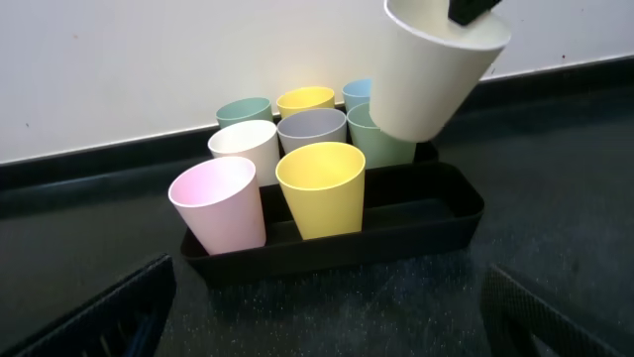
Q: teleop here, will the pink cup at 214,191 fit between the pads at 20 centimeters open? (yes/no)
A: Yes
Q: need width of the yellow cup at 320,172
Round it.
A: 7 centimeters
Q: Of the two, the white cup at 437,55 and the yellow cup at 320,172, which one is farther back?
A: The yellow cup
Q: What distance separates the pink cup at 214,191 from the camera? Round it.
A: 32 centimeters
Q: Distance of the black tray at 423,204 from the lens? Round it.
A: 34 centimeters
